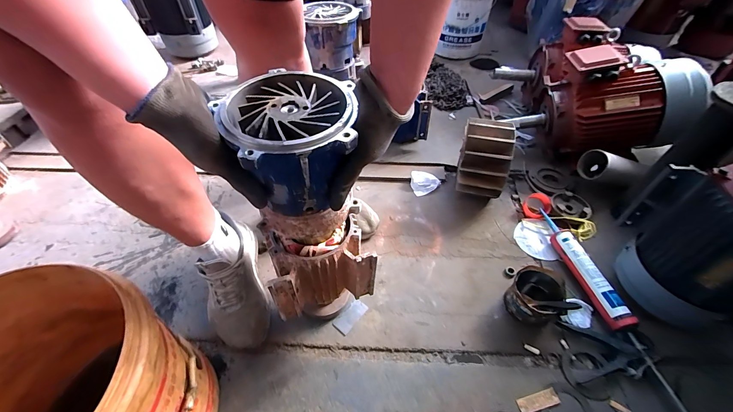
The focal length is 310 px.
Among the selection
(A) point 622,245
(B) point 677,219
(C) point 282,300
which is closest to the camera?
(C) point 282,300

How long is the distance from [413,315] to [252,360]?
357mm

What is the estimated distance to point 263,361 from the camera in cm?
64.6

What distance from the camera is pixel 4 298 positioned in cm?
42.0

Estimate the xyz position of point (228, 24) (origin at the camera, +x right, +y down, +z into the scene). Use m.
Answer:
(-0.208, -0.274, 0.468)

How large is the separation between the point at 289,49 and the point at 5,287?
0.51 m

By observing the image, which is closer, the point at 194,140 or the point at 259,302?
the point at 194,140

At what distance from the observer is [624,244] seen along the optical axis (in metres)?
0.71

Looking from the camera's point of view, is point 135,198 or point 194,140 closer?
point 194,140

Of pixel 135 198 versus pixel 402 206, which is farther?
pixel 402 206

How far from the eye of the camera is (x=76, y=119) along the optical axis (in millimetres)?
333

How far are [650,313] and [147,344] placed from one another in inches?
36.18

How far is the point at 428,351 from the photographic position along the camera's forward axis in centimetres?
65.6

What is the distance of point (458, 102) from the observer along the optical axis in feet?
4.21

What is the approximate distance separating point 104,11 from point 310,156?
0.694ft

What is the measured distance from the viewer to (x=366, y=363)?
64.3 centimetres

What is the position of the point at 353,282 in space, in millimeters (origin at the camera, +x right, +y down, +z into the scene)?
(-24, 139, 562)

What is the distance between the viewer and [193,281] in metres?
0.76

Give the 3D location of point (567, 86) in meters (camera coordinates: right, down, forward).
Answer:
(0.600, -0.357, 0.927)

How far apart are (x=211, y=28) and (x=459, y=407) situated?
1.94 metres

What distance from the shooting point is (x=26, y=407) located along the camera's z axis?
48.0 centimetres

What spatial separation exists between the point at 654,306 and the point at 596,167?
36.7 cm

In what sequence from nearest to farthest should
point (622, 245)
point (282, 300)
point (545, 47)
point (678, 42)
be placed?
1. point (282, 300)
2. point (622, 245)
3. point (545, 47)
4. point (678, 42)
